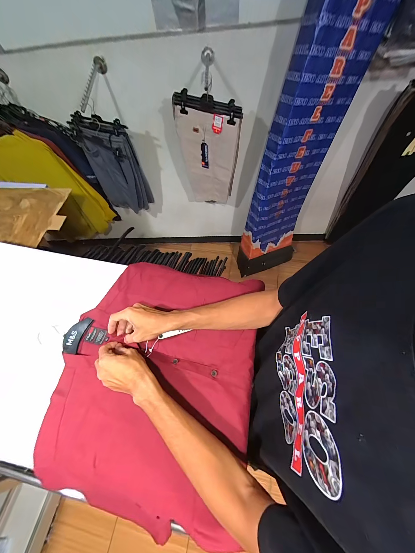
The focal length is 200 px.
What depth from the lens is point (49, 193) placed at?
0.889m

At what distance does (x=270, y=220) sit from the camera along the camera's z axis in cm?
133.8

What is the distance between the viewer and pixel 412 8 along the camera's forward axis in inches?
23.07

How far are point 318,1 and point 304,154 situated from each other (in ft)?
1.779

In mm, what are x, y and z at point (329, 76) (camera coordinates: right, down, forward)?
(477, -782, 778)

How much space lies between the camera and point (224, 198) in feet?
4.364

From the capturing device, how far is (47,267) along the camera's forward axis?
1.997ft

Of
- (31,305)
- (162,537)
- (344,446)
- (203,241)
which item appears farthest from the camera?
(203,241)

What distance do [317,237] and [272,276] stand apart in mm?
517

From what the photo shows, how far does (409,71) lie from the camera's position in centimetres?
89.0

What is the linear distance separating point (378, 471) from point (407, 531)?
0.027 meters

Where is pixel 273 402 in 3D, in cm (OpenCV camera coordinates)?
(11.1, 21.3, 33.5)

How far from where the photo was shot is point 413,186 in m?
1.151

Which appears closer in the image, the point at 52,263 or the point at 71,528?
the point at 52,263

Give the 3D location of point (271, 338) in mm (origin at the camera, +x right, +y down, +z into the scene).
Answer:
(132, 130, 414)

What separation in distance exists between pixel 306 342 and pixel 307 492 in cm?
14.9

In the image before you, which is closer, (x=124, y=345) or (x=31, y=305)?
(x=124, y=345)

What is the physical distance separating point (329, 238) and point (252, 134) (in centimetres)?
108.9

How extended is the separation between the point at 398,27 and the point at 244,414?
1.185m

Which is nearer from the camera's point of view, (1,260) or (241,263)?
(1,260)

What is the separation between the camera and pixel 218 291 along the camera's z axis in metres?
0.513

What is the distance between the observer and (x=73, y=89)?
1066 millimetres

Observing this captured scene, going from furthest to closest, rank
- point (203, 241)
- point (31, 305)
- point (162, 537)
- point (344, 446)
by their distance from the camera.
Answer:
point (203, 241)
point (31, 305)
point (162, 537)
point (344, 446)
